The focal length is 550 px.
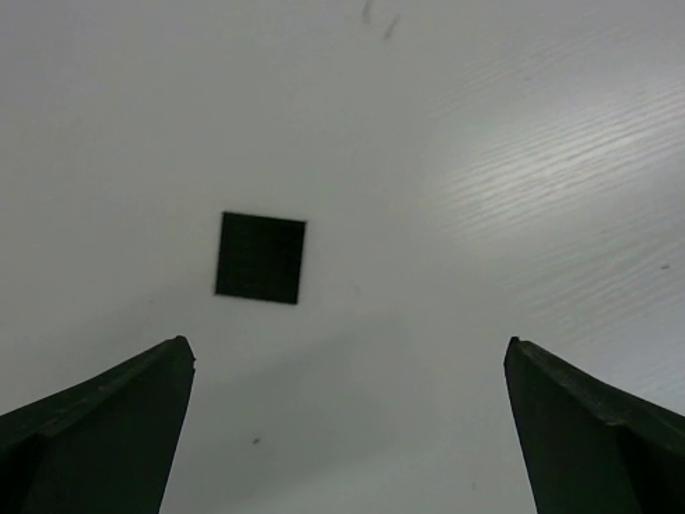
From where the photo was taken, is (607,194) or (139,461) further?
(607,194)

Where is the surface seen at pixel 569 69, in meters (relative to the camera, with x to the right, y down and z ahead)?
(0.123, -0.102, 0.293)

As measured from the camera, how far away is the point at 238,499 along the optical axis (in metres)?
0.32

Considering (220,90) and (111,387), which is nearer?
(111,387)

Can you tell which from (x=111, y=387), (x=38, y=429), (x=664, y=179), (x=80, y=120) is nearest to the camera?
(x=38, y=429)

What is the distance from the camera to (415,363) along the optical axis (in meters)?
0.30

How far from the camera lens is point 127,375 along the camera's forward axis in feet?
0.38

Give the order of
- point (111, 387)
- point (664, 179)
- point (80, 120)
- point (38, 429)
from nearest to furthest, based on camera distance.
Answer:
point (38, 429)
point (111, 387)
point (664, 179)
point (80, 120)

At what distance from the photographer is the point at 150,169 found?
314 mm

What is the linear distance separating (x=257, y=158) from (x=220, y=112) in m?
0.03

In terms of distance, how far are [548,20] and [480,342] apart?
17.9 cm

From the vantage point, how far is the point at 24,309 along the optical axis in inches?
12.72

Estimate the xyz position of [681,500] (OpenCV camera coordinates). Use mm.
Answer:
(42, 30, 63)

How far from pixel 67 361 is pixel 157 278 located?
7.3cm

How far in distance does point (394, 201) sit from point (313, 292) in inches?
2.67

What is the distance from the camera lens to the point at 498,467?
0.30 m

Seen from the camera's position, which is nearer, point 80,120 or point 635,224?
point 635,224

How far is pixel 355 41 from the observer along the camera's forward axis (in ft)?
0.99

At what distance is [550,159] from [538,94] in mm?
36

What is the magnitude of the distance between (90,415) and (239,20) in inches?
10.34

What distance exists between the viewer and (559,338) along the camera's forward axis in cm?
29.8

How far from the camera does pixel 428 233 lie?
0.993 ft

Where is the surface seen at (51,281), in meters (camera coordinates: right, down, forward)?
(-0.167, 0.014, 0.321)
